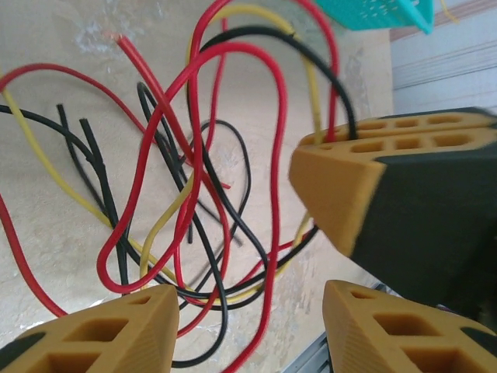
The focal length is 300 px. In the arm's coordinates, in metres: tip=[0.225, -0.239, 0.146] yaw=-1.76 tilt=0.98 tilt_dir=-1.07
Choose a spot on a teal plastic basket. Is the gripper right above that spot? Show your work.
Teal plastic basket: at (358, 15)
Spot straight below the gripper: (84, 256)
Offset right in the image ≈ 0.293 m
Offset up in the image ≈ 0.281 m
Image right, in the arm's axes = (cos(yaw), sin(yaw)) = (cos(-1.76), sin(-1.76)) = (-0.188, -0.982)
Image up, in the arm's axes = (-sin(yaw), cos(yaw)) = (0.982, -0.188)
Move = offset right × image right + offset up × image up = 0.293 × (-0.188, -0.982) + 0.281 × (0.982, -0.188) = (0.221, -0.341) m
New position = tip + move = (0.225, -0.239) + (0.221, -0.341) = (0.446, -0.580) m
Length of the move = √(0.221² + (-0.341)²) = 0.406 m
Lined up (within 0.02 m)? 0.406 ≥ 0.02, so no
